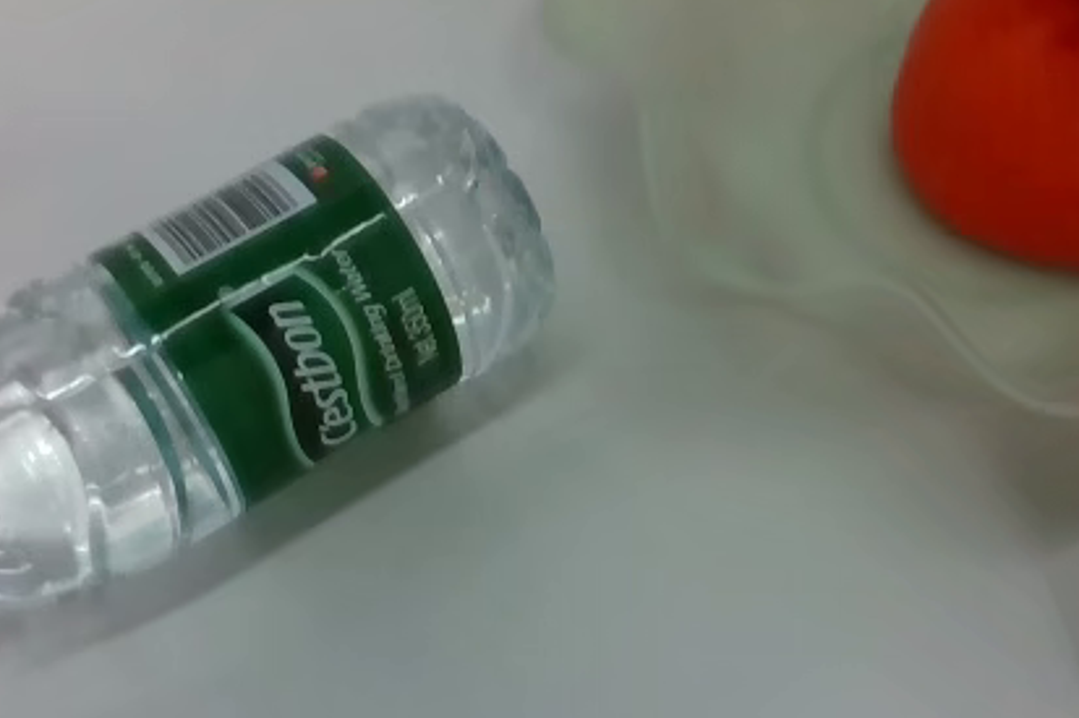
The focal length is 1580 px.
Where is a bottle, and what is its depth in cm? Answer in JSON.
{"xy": [100, 421], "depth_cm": 29.7}
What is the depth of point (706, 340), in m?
0.364
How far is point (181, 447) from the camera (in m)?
0.301
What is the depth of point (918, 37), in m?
0.366
